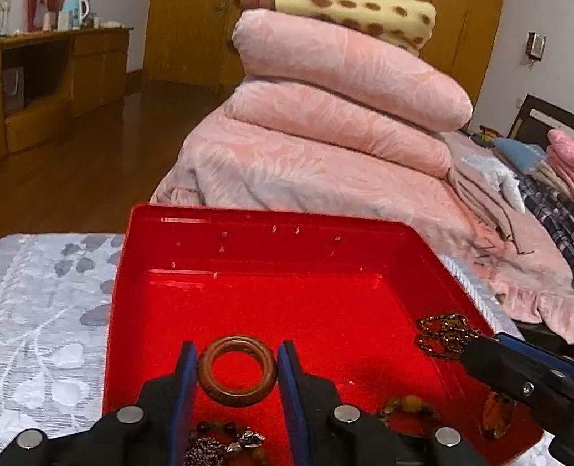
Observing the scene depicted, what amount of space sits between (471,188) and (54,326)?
0.969m

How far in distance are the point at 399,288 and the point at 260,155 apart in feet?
1.563

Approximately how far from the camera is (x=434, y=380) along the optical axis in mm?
248

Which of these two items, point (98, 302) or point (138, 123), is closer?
point (98, 302)

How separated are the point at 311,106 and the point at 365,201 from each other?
28.6 centimetres

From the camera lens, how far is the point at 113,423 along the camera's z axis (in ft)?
0.214

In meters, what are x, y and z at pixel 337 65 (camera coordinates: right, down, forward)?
(0.131, -0.402, 0.744)

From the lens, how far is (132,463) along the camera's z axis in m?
0.057

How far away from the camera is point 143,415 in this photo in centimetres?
7.0

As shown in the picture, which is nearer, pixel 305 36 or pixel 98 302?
pixel 98 302

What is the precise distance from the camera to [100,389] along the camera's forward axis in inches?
6.74

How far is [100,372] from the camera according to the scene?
0.181 m

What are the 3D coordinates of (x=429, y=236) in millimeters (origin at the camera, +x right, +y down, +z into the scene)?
(325, 4, 726)

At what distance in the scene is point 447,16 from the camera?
2537 mm

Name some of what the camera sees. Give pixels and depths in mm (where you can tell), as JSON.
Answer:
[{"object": "red plastic tray", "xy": [259, 239], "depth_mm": 280}, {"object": "bunched brown bead necklace", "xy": [439, 331]}, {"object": "brown wooden bangle", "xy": [237, 371]}, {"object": "metal charm", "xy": [247, 441], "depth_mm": 165}, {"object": "amber pendant", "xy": [495, 415]}, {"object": "amber bead bracelet", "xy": [406, 409]}]

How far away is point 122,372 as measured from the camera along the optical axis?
148 millimetres

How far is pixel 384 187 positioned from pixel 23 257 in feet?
2.312

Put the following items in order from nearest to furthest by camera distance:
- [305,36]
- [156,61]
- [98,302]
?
1. [98,302]
2. [305,36]
3. [156,61]
